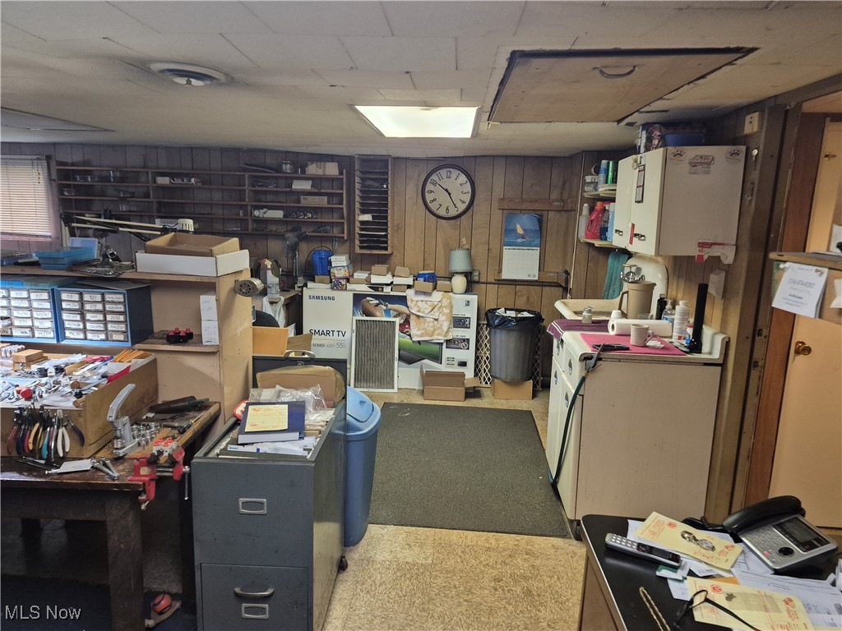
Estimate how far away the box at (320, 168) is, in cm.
476.5
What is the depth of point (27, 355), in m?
1.883
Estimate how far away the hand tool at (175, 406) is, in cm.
203.4
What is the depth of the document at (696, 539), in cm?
130.5
